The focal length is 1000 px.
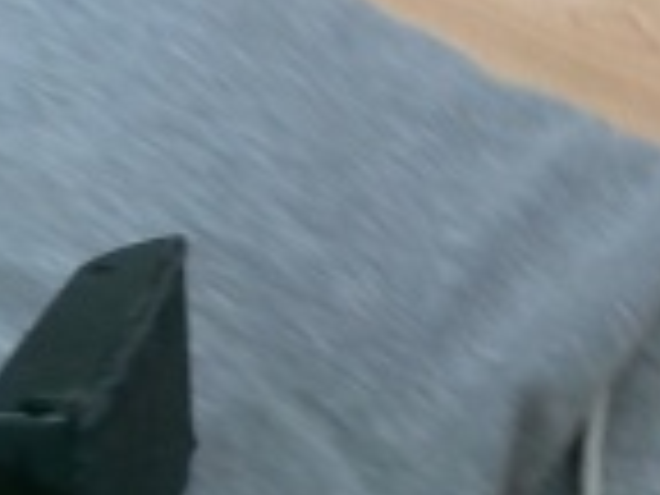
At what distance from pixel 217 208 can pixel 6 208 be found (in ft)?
0.093

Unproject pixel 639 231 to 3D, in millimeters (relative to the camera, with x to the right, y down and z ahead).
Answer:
(51, -3, 161)

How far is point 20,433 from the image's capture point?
0.224ft

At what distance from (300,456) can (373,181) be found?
0.156 feet

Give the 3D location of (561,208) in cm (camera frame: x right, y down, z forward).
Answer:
(3.8, -0.6, 16.2)

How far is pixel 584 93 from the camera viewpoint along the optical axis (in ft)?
0.702

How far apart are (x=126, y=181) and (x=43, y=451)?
0.078 meters

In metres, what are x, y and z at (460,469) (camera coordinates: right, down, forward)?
(0.016, 0.028, 0.124)

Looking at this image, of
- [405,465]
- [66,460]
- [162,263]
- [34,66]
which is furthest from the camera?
[34,66]

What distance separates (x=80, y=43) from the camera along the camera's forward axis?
157 millimetres

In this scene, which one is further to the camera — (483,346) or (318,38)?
(318,38)

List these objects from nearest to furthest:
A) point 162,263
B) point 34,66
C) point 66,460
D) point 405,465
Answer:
point 66,460
point 162,263
point 405,465
point 34,66

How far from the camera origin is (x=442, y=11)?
22.6 centimetres

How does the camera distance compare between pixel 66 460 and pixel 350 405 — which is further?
pixel 350 405

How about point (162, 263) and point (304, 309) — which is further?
point (304, 309)

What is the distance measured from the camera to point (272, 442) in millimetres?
122

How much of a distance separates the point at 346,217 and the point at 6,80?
5.7 centimetres

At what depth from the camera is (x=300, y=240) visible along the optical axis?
14.0cm

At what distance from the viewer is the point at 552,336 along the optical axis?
5.56 inches

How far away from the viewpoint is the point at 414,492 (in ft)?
0.402

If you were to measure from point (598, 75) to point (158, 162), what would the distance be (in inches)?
4.49

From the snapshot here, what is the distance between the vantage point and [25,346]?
79 millimetres
